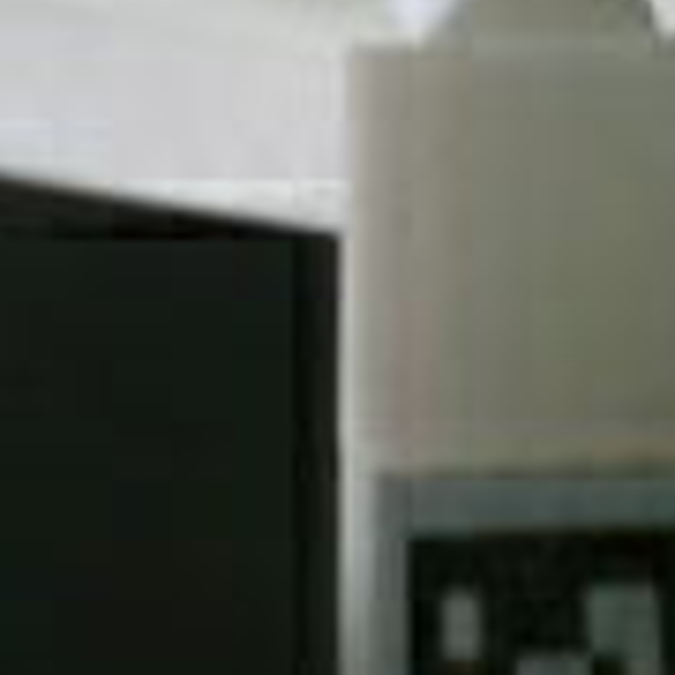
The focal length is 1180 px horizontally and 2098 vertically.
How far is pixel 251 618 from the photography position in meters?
0.293

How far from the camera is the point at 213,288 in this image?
0.239m

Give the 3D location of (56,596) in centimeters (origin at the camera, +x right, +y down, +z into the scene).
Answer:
(-6.5, 3.4, 29.0)

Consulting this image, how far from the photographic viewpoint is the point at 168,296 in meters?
0.240

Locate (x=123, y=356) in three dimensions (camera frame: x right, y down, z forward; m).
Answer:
(-0.043, 0.002, 0.249)

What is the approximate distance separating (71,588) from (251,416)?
59mm

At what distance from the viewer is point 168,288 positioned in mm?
239

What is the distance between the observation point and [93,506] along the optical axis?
10.75 inches

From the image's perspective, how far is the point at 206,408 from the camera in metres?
0.256

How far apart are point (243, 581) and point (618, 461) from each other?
8.32 inches

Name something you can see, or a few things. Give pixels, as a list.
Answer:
- leg (551,363)

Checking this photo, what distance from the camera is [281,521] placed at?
27.4cm

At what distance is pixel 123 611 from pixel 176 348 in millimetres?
60

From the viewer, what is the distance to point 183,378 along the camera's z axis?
252mm

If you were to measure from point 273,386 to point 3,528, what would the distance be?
0.068 m

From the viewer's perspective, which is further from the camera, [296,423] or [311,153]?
[296,423]
